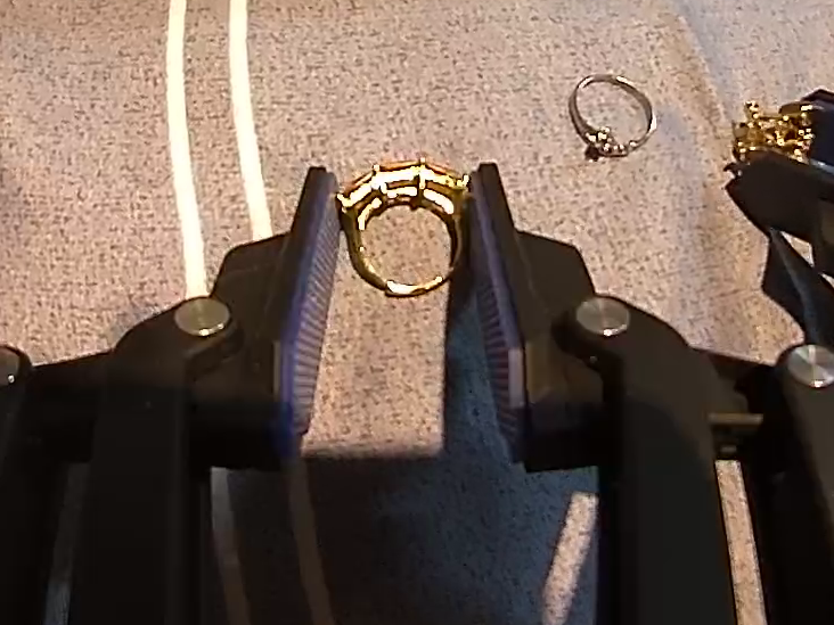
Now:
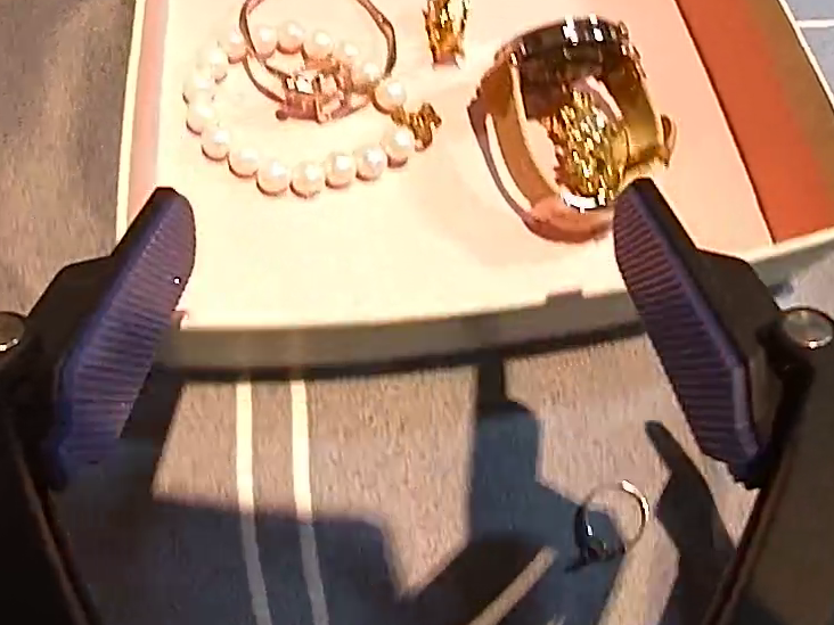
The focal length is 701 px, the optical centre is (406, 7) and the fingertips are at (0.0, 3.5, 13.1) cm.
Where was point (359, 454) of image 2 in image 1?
[304, 33]
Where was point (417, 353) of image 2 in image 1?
out of view
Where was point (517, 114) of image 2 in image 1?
out of view
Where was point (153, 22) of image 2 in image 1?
out of view
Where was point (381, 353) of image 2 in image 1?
out of view
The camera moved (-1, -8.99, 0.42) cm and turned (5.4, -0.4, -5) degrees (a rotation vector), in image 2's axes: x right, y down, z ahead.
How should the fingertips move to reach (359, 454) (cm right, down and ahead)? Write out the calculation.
Same point in image 1: (304, 33)
Lens distortion: too large to triangulate
Depth by eye ~ 14.2 cm
Right of the camera ~ -1.1 cm
Down from the camera ~ 10.7 cm
From the fingertips = (right, down, depth) - fingertips = (-1.1, 10.7, 14.2) - (0.0, 3.5, 13.1) = (-1.1, 7.2, 1.1) cm
Would closing now pinch that exact spot? no
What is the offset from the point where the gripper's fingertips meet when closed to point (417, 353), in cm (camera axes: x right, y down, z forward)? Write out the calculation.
Same point in image 1: out of view, so can't triangulate
Depth by eye ~ 15.4 cm
Right of the camera ~ 0.3 cm
Down from the camera ~ 8.3 cm
From the fingertips = (right, down, depth) - fingertips = (0.3, 8.3, 15.4) - (0.0, 3.5, 13.1) = (0.3, 4.8, 2.3) cm
Would closing now pinch that exact spot? no
